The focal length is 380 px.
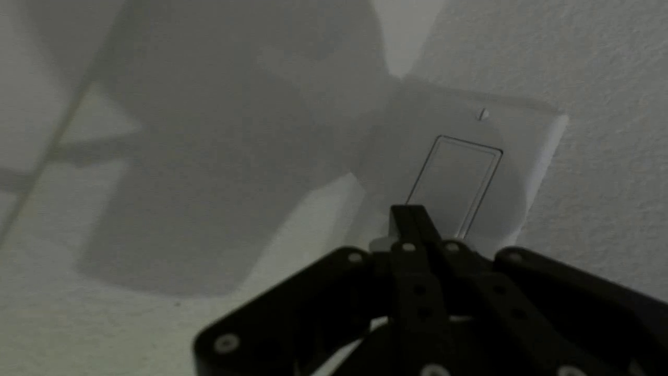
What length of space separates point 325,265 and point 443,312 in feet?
0.13

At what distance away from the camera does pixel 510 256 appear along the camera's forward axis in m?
0.12

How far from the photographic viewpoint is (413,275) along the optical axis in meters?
0.10

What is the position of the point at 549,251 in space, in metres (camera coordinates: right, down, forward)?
(0.085, 0.025, 0.153)

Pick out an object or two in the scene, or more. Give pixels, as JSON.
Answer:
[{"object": "white wall plate", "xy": [514, 167]}, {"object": "white rocker light switch", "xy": [456, 175]}]

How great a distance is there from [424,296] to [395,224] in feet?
0.19

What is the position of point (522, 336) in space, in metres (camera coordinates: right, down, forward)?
(0.038, 0.030, 0.079)

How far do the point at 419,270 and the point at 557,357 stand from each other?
42 millimetres

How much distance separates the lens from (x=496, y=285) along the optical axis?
99mm

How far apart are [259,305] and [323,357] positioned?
0.088 ft

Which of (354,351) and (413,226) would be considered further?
(413,226)

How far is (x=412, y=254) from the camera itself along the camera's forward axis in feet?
0.40

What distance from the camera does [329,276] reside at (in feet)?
0.36

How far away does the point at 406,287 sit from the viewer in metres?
0.10

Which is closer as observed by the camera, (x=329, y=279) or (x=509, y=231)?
(x=329, y=279)

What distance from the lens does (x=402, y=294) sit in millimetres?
95

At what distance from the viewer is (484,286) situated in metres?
0.10
